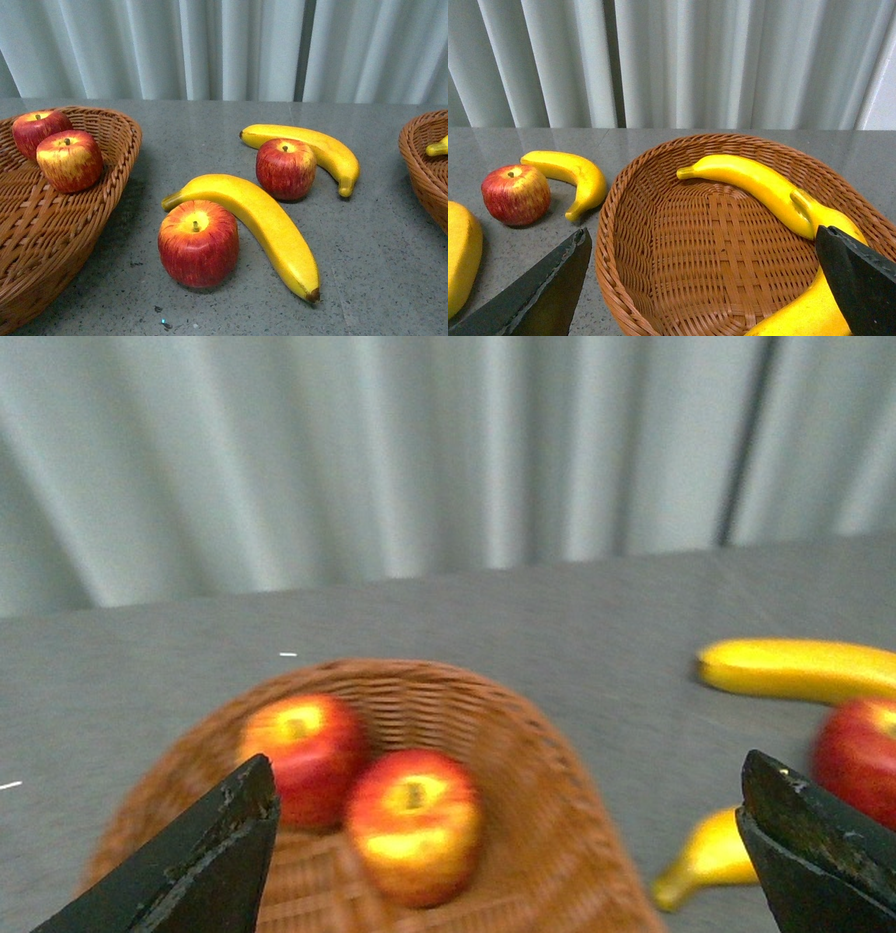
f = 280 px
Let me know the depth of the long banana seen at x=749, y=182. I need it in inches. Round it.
14 in

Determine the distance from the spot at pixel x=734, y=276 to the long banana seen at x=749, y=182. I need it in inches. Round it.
5 in

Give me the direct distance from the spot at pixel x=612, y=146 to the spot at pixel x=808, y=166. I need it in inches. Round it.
14 in

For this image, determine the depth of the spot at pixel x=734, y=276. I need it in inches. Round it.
10 in

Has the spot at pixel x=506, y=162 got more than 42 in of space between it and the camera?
no

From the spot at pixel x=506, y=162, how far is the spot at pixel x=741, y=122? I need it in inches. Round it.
19 in

